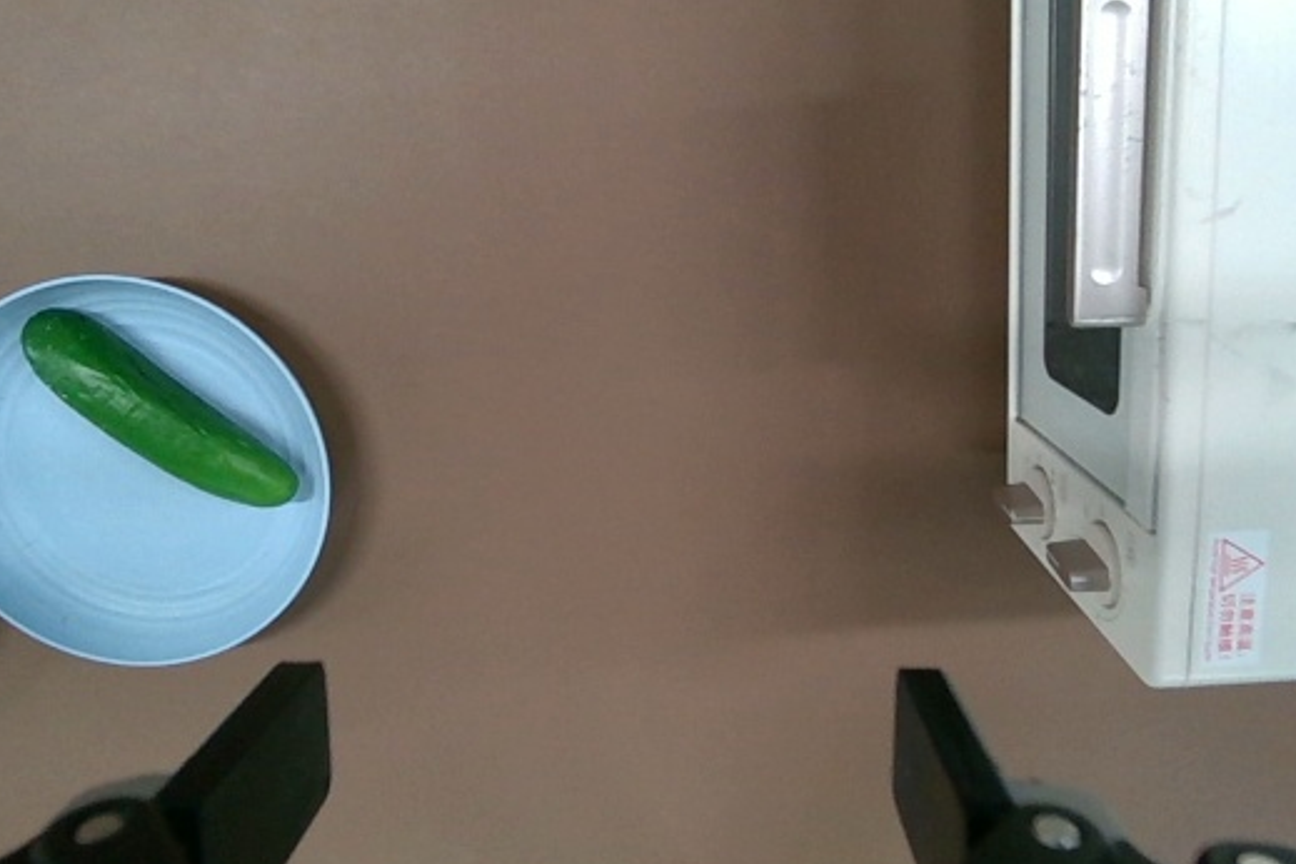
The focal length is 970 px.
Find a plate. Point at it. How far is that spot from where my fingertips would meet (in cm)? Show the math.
Where the fingertips would meet: pixel (630, 669), depth ≈ 15.5 cm
Plate: pixel (88, 548), depth ≈ 55.7 cm
Ahead = object depth - fingertip depth = 55.7 - 15.5 = 40.2 cm
Right of the fingertips ≈ -34.2 cm
Down from the fingertips ≈ 6.9 cm
Total distance = √(ahead² + right² + down²) = √(40.2² + (-34.2)² + 6.9²) = 53.2 cm
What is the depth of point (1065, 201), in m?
0.37
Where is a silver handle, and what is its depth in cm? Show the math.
Position in the image: (1109, 293)
Opposite edges: (1076, 137), (1143, 139)
Apparent size = √((1143 - 1076)² + (139 - 137)²) = 67 px
Real size ≈ 2.4 cm
Depth = focal length × real size / apparent size = 970 × 2.4 / 67 = 34.7 cm
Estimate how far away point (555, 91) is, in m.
0.52
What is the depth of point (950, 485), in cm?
56.7
